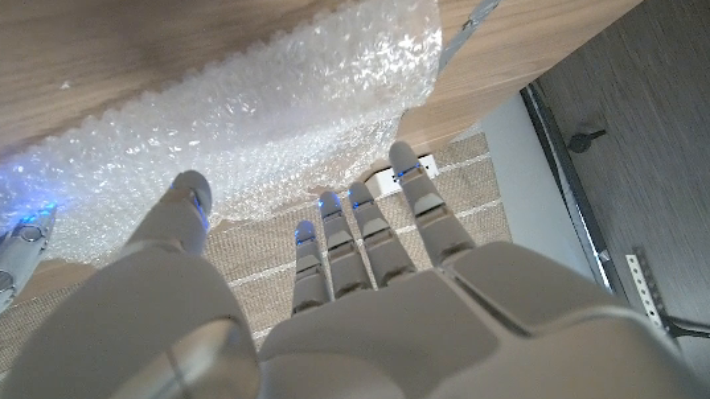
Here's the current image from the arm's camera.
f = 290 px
Could you estimate how far point column 483, row 29 is from the camera? Measure in mm. Number only.
Answer:
240
How far away does point column 101, row 70 sit from the point where this was shot? Measure in mm. Number only.
Answer:
122
Please tell me the depth of point column 542, row 218 as seen from the camera. Measure in mm. Number only.
Answer:
1564
Length of the straight line joining point column 103, row 69 and point column 643, row 19? Measure in mm. Number only.
Answer:
1774
Quick one: depth of point column 48, row 200? Measure in mm. Number only.
Answer:
175
camera to point column 643, row 19 distance pls
Measure in mm. Number only.
Answer:
1301
Tell me the distance between the camera and point column 103, row 69. Measure in mm. Number only.
Answer:
122
